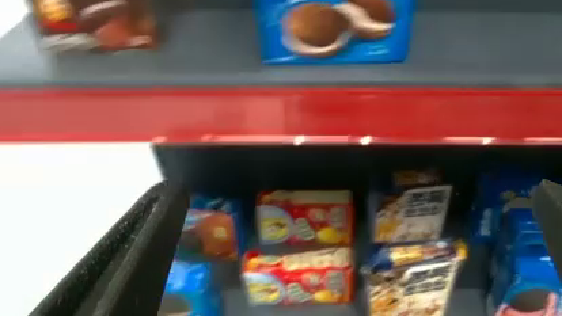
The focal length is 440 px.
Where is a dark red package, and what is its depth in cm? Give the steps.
Pixel: (88, 2)
Edge pixels: (33, 9), (151, 9)
Span in the image = 151 - 33 = 118 px
True span ≈ 8.1 cm
Depth = focal length * true span / span in the image = 440 * 8.1 / 118 = 30.2 cm
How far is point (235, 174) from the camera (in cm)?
69.7
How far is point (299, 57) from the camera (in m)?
0.32
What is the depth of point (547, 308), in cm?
54.9
